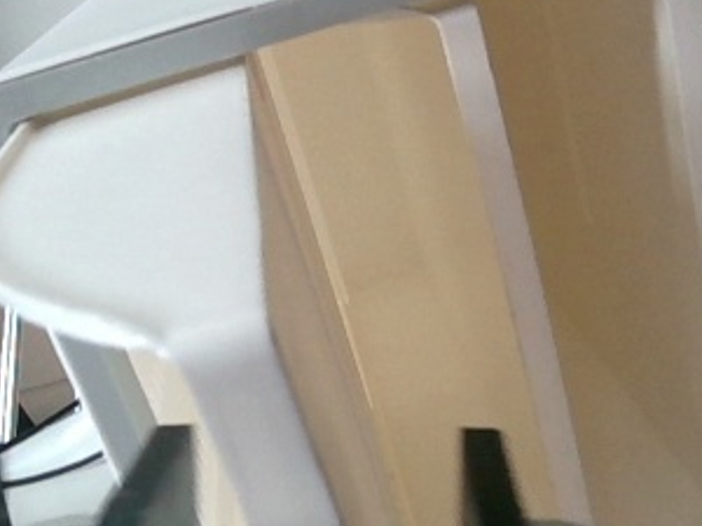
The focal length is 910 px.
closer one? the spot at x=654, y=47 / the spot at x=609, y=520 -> That would be the spot at x=654, y=47.
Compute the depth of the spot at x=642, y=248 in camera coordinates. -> Its depth is about 34.1 cm.
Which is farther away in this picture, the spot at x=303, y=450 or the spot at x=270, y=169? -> The spot at x=270, y=169 is the farther one.
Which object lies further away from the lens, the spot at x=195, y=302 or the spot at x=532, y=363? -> My answer is the spot at x=532, y=363.
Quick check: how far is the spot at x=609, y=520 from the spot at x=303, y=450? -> The distance is about 30.7 cm.
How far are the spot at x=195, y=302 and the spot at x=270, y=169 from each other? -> 7.7 cm or so.
